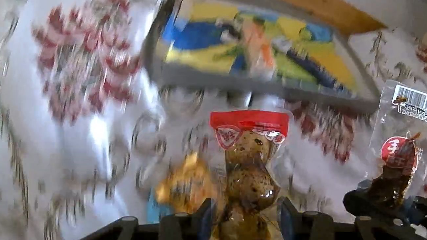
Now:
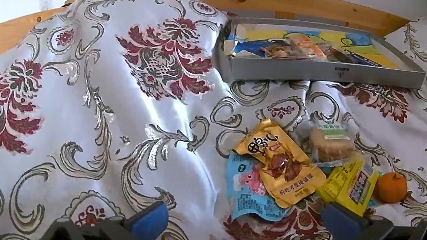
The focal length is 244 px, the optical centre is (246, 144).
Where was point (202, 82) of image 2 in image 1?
[126, 93]
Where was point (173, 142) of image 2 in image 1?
[90, 194]
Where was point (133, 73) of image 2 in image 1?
[45, 87]
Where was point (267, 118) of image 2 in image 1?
[194, 151]
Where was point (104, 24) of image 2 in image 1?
[20, 8]
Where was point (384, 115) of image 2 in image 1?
[325, 153]
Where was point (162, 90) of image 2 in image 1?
[78, 108]
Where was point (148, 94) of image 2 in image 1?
[62, 117]
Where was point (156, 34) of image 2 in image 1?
[80, 19]
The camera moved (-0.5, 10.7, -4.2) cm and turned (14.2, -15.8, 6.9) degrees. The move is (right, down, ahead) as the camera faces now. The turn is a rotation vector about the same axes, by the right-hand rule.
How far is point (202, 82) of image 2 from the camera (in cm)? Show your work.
Match in image 1: (126, 93)
Lens distortion: too large to triangulate
Estimated depth ≈ 33.9 cm
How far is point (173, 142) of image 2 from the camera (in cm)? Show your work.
Match in image 1: (90, 194)
Lens distortion: too large to triangulate
Estimated depth ≈ 24.2 cm
